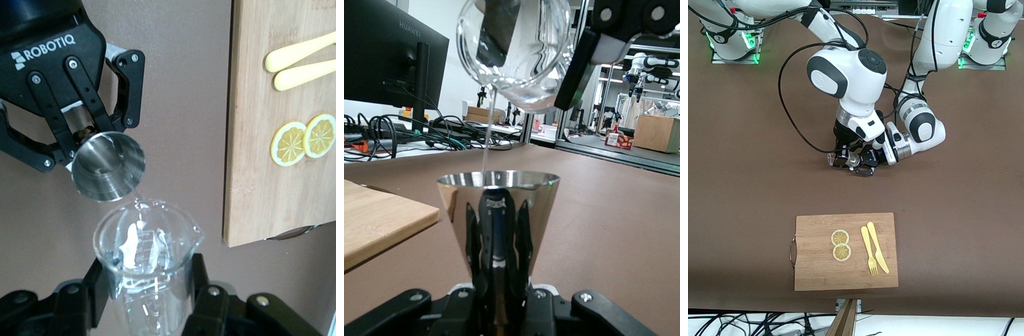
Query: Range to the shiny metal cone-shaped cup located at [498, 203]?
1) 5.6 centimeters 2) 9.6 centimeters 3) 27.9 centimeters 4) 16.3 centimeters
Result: 2) 9.6 centimeters
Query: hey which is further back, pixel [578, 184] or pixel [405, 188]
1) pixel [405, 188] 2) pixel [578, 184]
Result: 2) pixel [578, 184]
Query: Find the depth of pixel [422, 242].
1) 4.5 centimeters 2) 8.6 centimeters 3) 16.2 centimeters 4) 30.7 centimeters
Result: 4) 30.7 centimeters
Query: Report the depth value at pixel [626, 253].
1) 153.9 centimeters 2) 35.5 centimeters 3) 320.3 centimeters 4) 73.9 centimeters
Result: 2) 35.5 centimeters
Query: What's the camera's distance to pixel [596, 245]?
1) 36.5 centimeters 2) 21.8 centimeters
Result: 1) 36.5 centimeters
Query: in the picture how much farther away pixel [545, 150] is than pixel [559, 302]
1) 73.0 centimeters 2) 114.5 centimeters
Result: 2) 114.5 centimeters
